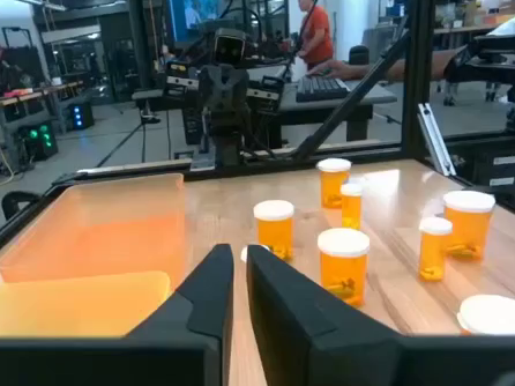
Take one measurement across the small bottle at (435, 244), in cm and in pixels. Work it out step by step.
True span ~ 6.5 cm
Endpoints: (435, 217), (435, 280)
Span in the image = 280 - 217 = 63 px
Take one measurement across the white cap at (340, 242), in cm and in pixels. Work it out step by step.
True span ~ 4.4 cm
Endpoints: (318, 242), (368, 242)
Span in the image = 368 - 318 = 50 px
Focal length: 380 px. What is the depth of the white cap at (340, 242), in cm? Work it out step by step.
Depth = focal length * true span / span in the image = 380 * 4.4 / 50 = 33.4 cm
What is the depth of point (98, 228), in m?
0.597
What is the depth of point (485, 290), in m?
0.351
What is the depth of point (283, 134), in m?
1.136
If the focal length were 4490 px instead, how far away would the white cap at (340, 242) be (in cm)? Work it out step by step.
Depth = focal length * true span / span in the image = 4490 * 4.4 / 50 = 395.1 cm
